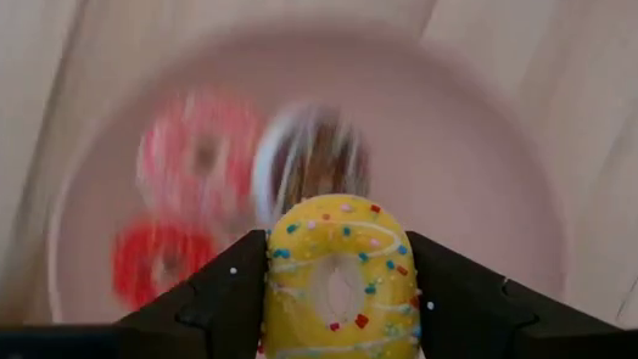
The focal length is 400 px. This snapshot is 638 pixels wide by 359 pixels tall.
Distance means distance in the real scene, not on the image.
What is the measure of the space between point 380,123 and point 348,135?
0.054 feet

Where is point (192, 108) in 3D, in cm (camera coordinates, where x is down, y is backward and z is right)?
(-2.6, -14.2, -4.6)

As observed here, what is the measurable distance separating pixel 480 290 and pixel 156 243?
0.112 m

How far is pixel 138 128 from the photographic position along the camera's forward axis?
0.157 m

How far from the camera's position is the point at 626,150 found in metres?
0.168

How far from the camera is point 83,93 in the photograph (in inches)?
6.08

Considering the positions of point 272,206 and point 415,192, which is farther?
point 415,192

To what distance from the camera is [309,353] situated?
0.272 ft

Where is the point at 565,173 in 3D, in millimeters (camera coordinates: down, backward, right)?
(-2, -168, 102)

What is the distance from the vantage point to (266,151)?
14.3 cm

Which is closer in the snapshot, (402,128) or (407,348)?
(407,348)

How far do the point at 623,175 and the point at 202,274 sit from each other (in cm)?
17.7

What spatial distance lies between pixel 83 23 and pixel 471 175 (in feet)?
0.552

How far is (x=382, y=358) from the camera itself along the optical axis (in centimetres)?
8.2

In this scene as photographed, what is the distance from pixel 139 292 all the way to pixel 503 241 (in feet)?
0.486

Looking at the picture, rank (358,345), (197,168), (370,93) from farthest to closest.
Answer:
(370,93), (197,168), (358,345)

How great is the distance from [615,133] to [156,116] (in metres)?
0.188

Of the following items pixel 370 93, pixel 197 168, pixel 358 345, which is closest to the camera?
pixel 358 345

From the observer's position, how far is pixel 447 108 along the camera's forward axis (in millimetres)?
162

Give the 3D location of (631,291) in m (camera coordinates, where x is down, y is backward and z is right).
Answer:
(0.049, -0.176, 0.135)

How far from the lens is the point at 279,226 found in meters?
0.095

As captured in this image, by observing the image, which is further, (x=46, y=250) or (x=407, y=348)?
(x=46, y=250)

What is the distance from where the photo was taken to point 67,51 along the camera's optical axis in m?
0.152
